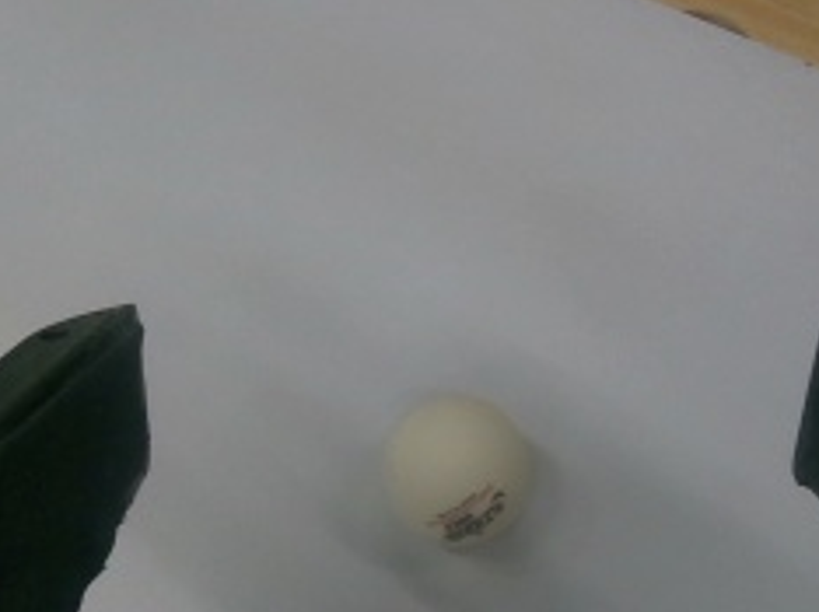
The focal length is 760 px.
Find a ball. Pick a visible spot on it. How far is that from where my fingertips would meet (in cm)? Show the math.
Where the fingertips would meet: at (454, 347), depth: about 11.2 cm
Ball: at (460, 470), depth: about 18.9 cm
Ahead = object depth - fingertip depth = 18.9 - 11.2 = 7.7 cm
Right of the fingertips: about 0.8 cm
Down from the fingertips: about 3.5 cm
Straight-line distance = sqrt(ahead^2 + right^2 + down^2) = sqrt(7.7^2 + 0.8^2 + 3.5^2) = 8.5 cm
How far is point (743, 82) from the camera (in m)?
0.328
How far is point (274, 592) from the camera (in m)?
0.206
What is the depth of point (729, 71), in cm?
33.2
